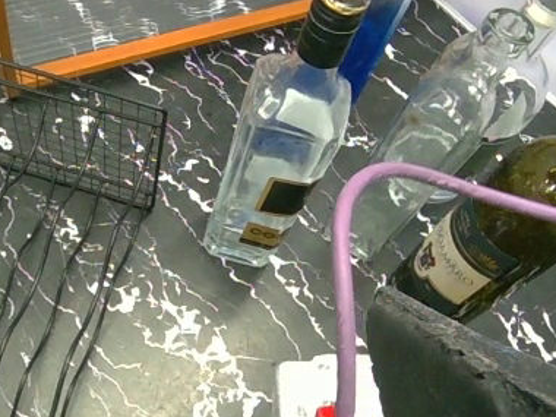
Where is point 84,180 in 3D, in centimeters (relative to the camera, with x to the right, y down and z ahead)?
(-17.7, -2.5, 56.0)

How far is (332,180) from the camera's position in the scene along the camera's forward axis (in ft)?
2.063

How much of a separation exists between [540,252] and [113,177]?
35.0 cm

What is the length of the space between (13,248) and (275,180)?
237 mm

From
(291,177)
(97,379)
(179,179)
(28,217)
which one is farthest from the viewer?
(179,179)

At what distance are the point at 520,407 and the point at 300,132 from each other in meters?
0.319

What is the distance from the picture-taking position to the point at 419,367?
0.119 m

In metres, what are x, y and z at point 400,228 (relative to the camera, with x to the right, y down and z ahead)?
(0.106, 0.019, 0.588)

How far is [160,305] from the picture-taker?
0.520 metres

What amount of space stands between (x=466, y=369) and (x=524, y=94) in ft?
1.525

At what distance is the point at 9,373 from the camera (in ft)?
1.508

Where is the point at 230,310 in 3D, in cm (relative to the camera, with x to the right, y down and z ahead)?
(-4.1, 8.7, 53.4)

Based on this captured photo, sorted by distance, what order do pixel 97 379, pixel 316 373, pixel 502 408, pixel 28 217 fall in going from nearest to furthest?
pixel 502 408
pixel 316 373
pixel 97 379
pixel 28 217

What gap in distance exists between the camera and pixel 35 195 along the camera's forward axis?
0.539 meters

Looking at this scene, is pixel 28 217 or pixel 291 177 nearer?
pixel 291 177

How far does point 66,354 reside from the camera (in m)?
0.479

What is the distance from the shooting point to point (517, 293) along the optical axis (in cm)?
61.8

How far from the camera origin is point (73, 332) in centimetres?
48.9

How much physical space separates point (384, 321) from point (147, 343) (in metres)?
0.393

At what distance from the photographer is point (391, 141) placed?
0.472m

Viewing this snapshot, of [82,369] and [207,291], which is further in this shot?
[207,291]

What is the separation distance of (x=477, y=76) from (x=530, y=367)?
0.363 metres
